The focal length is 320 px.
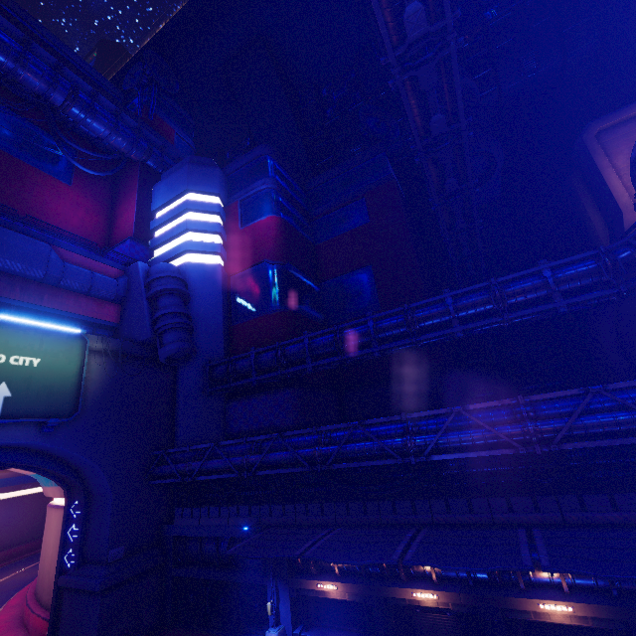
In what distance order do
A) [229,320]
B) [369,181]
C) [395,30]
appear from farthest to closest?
[369,181] → [229,320] → [395,30]

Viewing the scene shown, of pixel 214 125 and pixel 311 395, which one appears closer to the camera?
pixel 311 395

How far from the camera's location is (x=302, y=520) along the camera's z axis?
58.9 ft

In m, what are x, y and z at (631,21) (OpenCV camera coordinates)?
(35.99, -34.05, 36.50)

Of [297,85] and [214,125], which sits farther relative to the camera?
[214,125]

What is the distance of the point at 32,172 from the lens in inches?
1246

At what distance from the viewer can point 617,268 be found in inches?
619

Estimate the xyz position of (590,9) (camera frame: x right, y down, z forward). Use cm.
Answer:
(3504, -3963, 4084)

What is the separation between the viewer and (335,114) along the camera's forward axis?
54.8m

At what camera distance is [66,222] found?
109ft

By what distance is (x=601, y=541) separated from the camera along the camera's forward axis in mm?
10656

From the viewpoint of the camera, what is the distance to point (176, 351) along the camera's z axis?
2330 centimetres

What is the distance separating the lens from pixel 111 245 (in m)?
36.0

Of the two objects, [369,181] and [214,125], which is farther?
[214,125]

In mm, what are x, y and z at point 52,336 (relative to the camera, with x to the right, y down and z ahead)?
(-16431, 1136, 19656)

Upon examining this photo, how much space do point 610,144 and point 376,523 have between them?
30.3 meters

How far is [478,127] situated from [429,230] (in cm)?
2006

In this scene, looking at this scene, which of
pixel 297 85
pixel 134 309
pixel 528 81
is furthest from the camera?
pixel 297 85

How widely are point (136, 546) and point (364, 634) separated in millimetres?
15322

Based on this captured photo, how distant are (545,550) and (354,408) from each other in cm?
1958

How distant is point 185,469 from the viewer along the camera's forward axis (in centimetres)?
2131

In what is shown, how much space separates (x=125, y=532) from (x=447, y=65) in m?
31.5

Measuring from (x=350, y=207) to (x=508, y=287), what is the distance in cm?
2324
